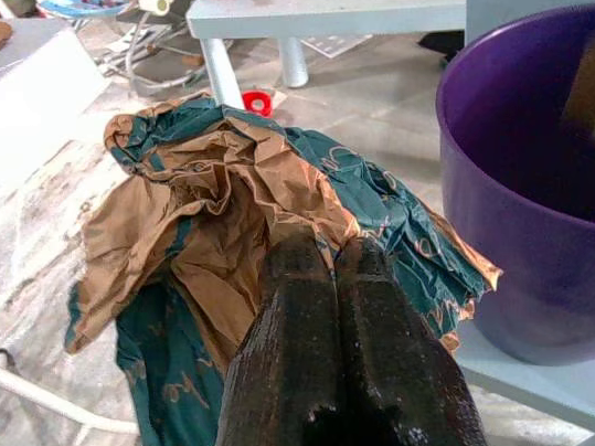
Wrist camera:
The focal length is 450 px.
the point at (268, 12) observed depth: 85.0 cm.
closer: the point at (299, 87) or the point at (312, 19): The point at (312, 19).
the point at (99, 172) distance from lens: 140.0 cm.
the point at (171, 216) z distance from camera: 12.3 cm.
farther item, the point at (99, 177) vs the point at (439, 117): The point at (99, 177).
